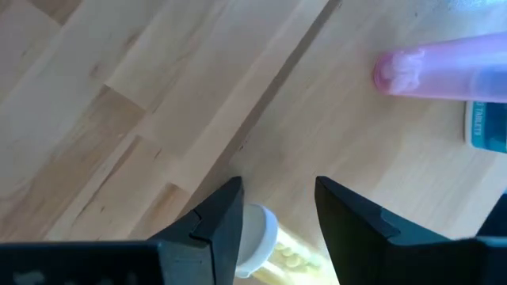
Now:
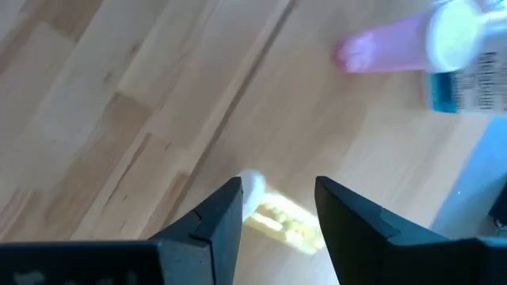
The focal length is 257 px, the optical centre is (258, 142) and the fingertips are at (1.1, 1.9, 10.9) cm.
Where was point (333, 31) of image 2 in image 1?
[376, 42]
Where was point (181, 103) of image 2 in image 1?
[179, 105]
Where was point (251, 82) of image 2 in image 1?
[275, 95]
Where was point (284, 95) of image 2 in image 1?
[313, 115]
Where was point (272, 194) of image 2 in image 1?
[285, 237]
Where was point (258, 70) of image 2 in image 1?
[285, 81]
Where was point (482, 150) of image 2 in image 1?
out of view
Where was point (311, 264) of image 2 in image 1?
out of view
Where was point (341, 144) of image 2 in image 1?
[370, 178]
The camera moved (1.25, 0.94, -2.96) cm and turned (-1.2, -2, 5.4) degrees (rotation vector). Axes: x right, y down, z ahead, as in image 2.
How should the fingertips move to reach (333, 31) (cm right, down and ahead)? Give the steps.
Match in image 1: (376, 42)
Lens distortion: small
With the camera's turn undone = (376, 42) rotated by (1.2, 2, -5.4) degrees = (378, 23)
Shift in x = 378 − 333 = 45 px
Pixels from centre = 378 − 258 = 120 px
Depth = (focal length × move right − pixels from centre × move ahead) ÷ shift = (257 × 1.25 − 120 × (-2.96)) ÷ 45 = (321.25 − (-355.2)) ÷ 45 = 676.45 ÷ 45 = 15.0 cm
Right of the camera = (x − centre x) × depth ÷ focal length = (333 − 258) × 15.0 ÷ 257 = 4.4 cm
Down from the camera = (y − centre y) × depth ÷ focal length = (31 − 142) × 15.0 ÷ 257 = -6.5 cm
Offset = (right, down, depth) − fingertips = (4.4, -6.5, 15.0) − (1.1, 1.9, 10.9) = (3.3, -8.4, 4.1) cm
Is that point where the fingertips would close? no
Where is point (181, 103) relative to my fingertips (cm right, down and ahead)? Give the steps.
Match in image 1: (179, 105)
Lens distortion: small
With the camera's turn undone = (179, 105) rotated by (1.2, 2, -5.4) degrees = (185, 107)
Shift in x = 185 − 181 = 4 px, too small to triangulate
Depth ≈ 26.6 cm
Right of the camera = (x − centre x) × depth ÷ focal length = (181 − 258) × 26.6 ÷ 257 = -8.0 cm
Down from the camera = (y − centre y) × depth ÷ focal length = (103 − 142) × 26.6 ÷ 257 = -4.0 cm
Offset = (right, down, depth) − fingertips = (-8.0, -4.0, 26.6) − (1.1, 1.9, 10.9) = (-9.1, -5.9, 15.7) cm
Is that point where the fingertips would close? no
